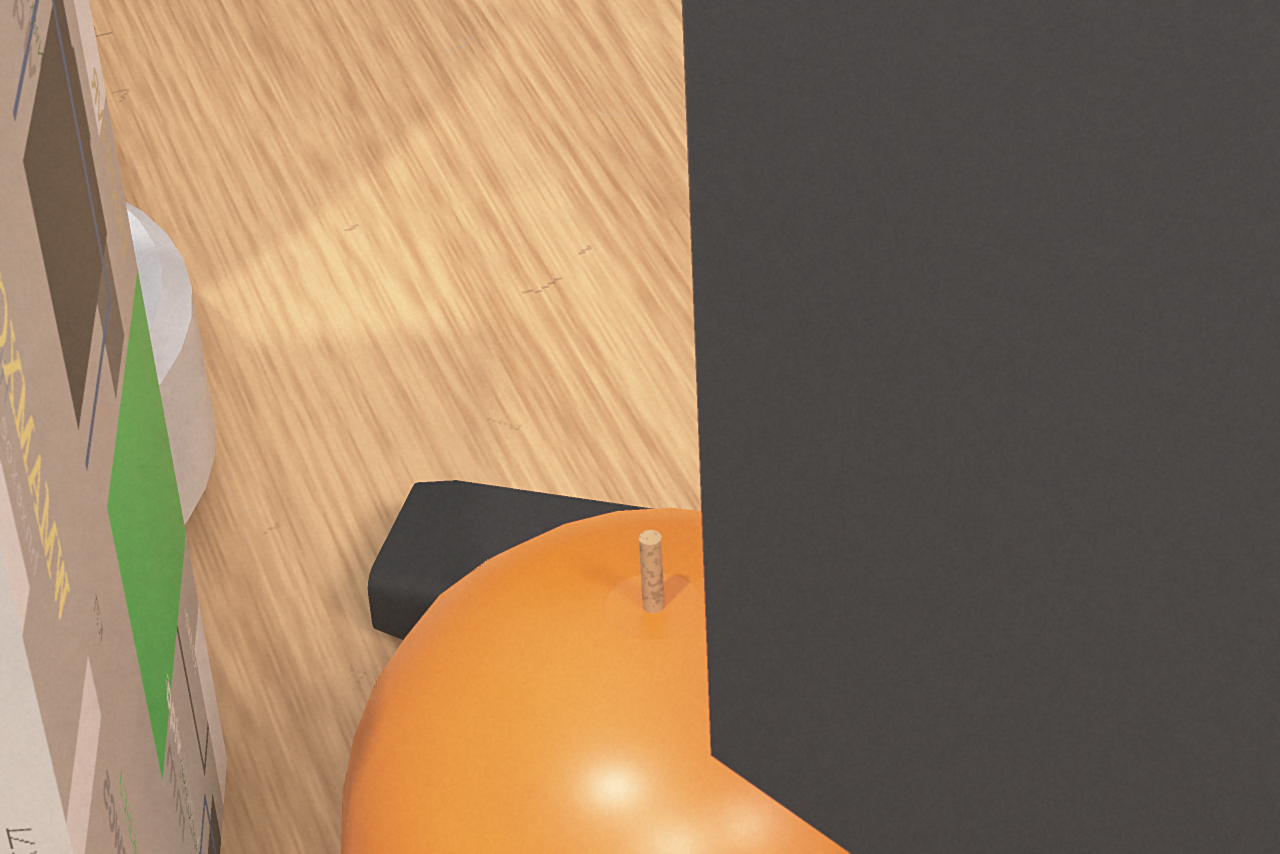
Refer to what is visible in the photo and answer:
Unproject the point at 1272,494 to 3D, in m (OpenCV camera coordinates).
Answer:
(0.043, 0.005, 0.203)

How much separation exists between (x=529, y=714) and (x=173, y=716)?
0.062m

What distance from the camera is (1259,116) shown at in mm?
187

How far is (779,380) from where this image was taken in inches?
9.43

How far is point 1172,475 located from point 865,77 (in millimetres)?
36

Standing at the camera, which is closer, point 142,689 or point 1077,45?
point 1077,45

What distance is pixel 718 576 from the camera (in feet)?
0.854

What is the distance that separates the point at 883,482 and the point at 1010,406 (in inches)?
0.75

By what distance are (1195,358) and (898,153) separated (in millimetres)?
28

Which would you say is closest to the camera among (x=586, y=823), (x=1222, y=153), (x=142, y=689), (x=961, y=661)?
(x=1222, y=153)

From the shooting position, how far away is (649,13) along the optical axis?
1.877ft

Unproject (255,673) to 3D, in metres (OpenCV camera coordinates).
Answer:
(-0.056, 0.036, 0.433)

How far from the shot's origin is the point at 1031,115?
7.98 inches

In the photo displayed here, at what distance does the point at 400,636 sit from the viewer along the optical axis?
1.424 feet

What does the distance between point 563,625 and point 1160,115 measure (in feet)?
0.502

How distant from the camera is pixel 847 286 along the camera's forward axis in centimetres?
22.7

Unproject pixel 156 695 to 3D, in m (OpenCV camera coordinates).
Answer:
(-0.058, 0.032, 0.357)

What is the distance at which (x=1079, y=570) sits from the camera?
0.729 ft

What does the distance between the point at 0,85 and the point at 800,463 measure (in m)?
0.092

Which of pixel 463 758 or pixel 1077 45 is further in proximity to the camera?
pixel 463 758

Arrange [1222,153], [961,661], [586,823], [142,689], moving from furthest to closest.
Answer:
1. [142,689]
2. [586,823]
3. [961,661]
4. [1222,153]

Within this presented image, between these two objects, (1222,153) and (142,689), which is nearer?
(1222,153)

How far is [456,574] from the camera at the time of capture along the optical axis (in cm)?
42.8
